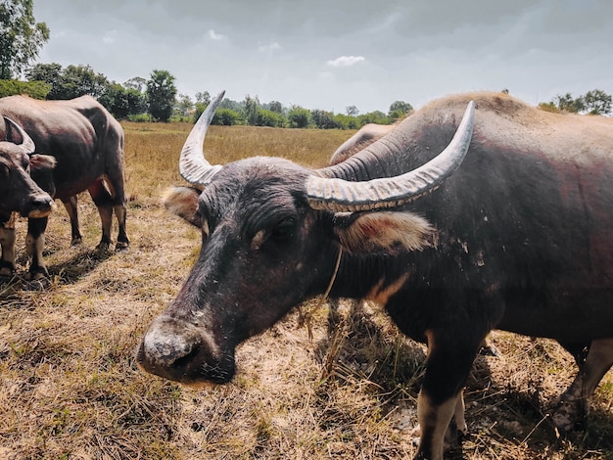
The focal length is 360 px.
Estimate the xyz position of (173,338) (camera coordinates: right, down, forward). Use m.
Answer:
(-0.59, 0.48, 1.59)

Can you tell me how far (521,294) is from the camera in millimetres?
2426

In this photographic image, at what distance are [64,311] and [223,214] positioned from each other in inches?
140

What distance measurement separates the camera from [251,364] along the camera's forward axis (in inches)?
144

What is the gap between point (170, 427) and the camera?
2.79m

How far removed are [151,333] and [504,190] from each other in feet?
7.45

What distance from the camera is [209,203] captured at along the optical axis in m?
1.97

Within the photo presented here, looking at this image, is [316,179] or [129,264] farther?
[129,264]

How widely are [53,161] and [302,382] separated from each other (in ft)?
14.9

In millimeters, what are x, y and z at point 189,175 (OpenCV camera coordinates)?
(-805, -374, 2467)

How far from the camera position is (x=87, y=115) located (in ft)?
21.5

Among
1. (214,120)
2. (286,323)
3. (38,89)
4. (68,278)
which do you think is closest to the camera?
(286,323)

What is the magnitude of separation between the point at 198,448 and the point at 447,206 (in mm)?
2490

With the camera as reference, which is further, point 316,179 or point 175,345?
point 316,179

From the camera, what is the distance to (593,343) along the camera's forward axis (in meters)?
3.04

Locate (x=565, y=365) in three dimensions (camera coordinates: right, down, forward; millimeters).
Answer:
(2703, 1415, 3740)

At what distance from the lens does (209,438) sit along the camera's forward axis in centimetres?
275

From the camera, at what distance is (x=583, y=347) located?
3.31 m

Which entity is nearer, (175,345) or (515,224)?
(175,345)

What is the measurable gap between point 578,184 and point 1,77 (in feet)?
181

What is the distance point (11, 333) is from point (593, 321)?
5270 millimetres

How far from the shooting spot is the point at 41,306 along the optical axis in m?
4.32

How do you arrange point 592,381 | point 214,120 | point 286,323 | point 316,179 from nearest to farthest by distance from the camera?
point 316,179, point 592,381, point 286,323, point 214,120
